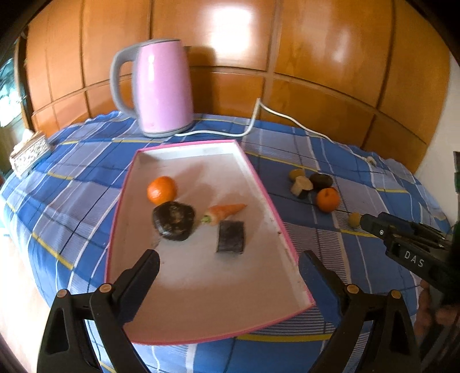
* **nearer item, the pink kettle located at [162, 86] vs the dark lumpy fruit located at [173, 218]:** The dark lumpy fruit
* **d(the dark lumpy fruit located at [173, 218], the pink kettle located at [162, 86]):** 11.8 in
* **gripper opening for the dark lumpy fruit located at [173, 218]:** 1.8 in
